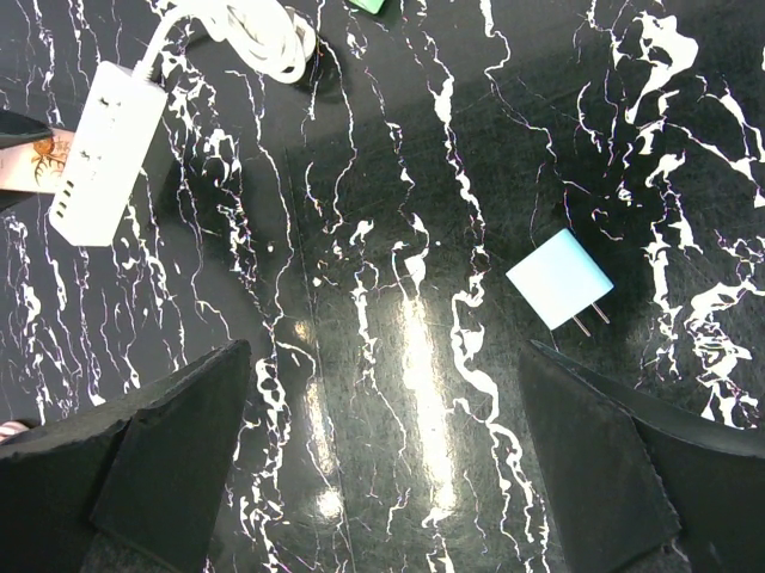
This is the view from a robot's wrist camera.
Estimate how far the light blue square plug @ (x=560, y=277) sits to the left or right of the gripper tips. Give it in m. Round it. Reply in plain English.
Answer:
The lateral move that lines the hand up with the light blue square plug @ (x=560, y=277) is 0.10 metres right.
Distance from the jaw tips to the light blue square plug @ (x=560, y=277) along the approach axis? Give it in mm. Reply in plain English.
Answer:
Along where the gripper points, the separation between its tips and the light blue square plug @ (x=560, y=277) is 91 millimetres.
